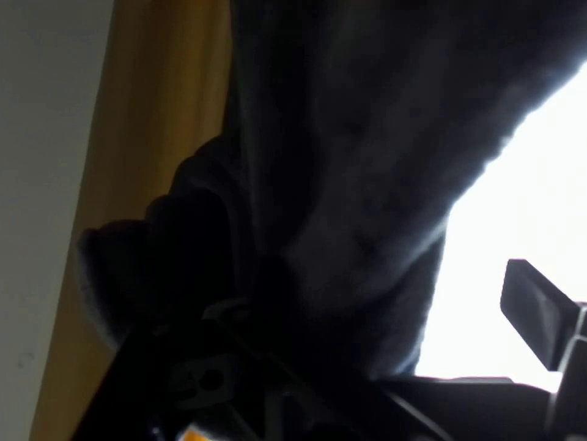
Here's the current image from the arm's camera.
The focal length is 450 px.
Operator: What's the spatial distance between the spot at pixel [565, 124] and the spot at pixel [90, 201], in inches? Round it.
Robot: ~40 in
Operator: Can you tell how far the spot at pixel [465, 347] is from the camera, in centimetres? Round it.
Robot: ~98 cm
